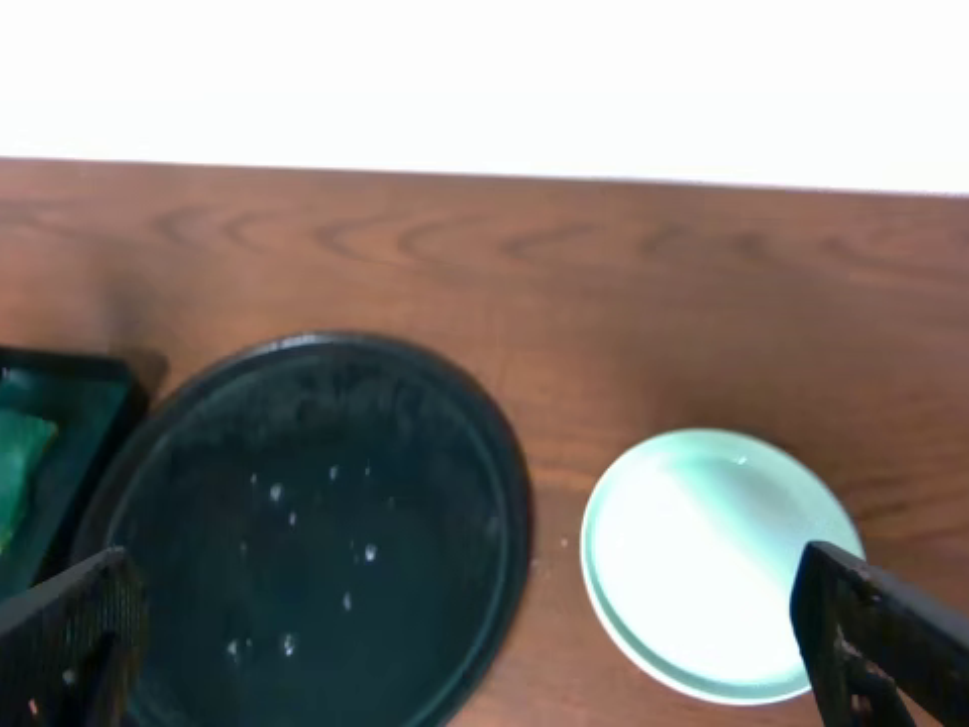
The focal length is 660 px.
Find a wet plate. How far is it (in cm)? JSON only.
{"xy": [311, 503], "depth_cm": 53.3}
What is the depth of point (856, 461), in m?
0.497
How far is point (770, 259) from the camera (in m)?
0.606
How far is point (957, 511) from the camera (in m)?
0.468
